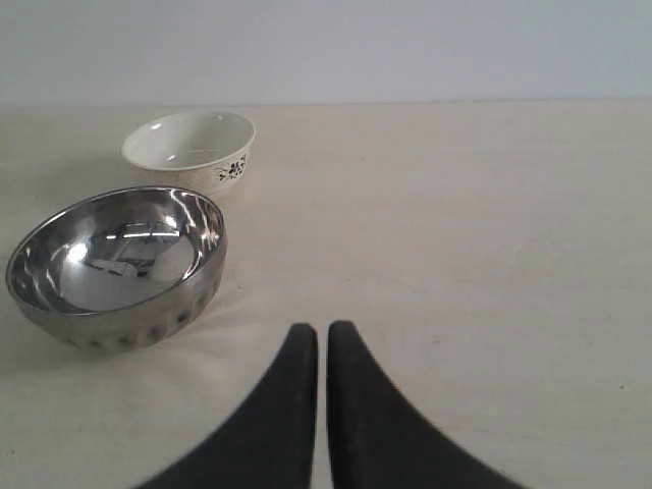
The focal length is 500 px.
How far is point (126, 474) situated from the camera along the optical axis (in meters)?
0.274

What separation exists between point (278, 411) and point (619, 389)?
297 mm

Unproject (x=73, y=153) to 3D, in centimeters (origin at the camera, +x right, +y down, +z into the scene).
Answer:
(-29.3, -8.3, 59.2)

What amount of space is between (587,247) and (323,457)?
274 mm

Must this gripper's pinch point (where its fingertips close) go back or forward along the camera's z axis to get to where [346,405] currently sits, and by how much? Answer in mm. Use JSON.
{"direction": "back", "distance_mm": 39}

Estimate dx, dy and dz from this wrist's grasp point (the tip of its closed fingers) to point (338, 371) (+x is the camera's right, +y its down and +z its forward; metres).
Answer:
(0.003, -0.005, -0.027)

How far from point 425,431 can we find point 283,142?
1.764ft

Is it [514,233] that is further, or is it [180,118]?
[180,118]

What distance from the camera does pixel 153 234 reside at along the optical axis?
384 millimetres

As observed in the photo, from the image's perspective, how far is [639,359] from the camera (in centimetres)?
31.8

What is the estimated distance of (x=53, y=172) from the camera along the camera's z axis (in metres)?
0.555

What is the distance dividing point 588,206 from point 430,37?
0.286m

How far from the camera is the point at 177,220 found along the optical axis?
0.384 m

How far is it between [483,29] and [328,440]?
0.600 m

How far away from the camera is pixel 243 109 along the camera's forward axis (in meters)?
0.677

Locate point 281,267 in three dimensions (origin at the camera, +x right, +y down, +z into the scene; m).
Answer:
(-0.035, 0.035, 0.406)

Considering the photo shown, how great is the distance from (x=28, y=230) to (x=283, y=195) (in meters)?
0.236

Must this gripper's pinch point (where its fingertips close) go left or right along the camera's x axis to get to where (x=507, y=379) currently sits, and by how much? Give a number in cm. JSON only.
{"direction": "right", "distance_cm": 11.3}

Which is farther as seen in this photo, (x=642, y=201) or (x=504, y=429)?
(x=642, y=201)

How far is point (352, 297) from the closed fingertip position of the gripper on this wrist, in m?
0.256

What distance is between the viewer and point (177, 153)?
1.803 ft

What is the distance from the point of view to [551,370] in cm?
31.5

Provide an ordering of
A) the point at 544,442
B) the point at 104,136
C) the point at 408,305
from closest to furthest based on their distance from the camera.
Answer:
the point at 544,442 < the point at 408,305 < the point at 104,136

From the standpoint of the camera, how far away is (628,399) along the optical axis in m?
0.296

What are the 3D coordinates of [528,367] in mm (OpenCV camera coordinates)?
(128, 90, 318)

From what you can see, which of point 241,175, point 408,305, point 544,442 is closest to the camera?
point 544,442

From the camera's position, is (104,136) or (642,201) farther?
(104,136)
